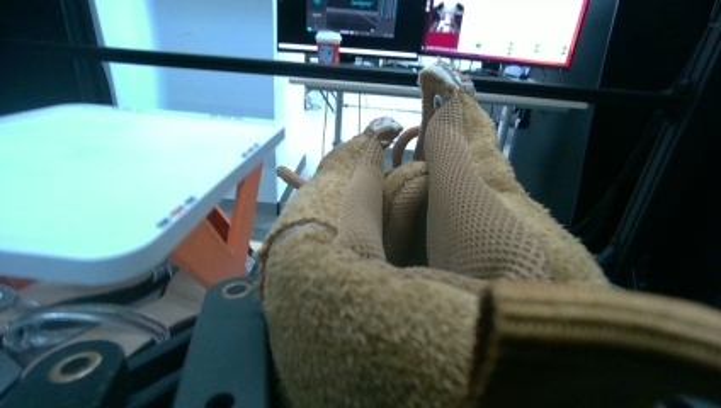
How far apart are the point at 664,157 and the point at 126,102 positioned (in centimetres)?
201.4

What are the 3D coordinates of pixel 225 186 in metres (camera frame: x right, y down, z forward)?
(-0.087, -0.011, 0.238)

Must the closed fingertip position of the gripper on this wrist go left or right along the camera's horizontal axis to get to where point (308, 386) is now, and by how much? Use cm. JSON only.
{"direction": "left", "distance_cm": 1.7}

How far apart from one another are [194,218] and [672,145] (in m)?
1.200

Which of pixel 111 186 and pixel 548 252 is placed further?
pixel 111 186

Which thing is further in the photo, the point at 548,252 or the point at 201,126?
the point at 201,126

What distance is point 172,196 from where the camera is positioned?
0.210 m

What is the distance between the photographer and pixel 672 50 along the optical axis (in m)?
1.097

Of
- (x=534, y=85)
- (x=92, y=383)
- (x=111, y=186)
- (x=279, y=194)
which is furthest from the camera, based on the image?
(x=279, y=194)

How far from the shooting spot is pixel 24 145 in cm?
27.6

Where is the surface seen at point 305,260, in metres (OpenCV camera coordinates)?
(-0.010, 0.010, 0.067)

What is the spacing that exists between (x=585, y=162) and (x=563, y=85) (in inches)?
18.63

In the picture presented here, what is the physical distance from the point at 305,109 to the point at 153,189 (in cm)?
219.7

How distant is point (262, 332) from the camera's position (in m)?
0.072

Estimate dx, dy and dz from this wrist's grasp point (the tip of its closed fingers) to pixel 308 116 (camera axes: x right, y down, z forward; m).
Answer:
(-0.346, -0.582, 2.335)

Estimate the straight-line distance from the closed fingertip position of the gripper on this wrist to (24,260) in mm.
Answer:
156

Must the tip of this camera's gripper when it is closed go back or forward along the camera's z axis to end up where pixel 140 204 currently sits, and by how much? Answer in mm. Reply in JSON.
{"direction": "forward", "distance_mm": 87}

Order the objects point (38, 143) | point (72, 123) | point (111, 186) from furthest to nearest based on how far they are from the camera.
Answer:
point (72, 123) > point (38, 143) > point (111, 186)

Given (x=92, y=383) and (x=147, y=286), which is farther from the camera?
(x=147, y=286)

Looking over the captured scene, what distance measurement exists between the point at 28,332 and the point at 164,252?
0.610ft

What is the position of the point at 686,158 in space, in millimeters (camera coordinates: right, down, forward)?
(858, -117, 964)

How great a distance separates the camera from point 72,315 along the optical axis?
22.7cm

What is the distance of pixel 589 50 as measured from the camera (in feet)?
4.193

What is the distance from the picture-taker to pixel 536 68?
1.475 metres

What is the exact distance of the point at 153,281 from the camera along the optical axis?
1.218 ft

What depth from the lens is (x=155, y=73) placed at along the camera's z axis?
1.597m

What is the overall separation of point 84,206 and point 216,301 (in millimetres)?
165
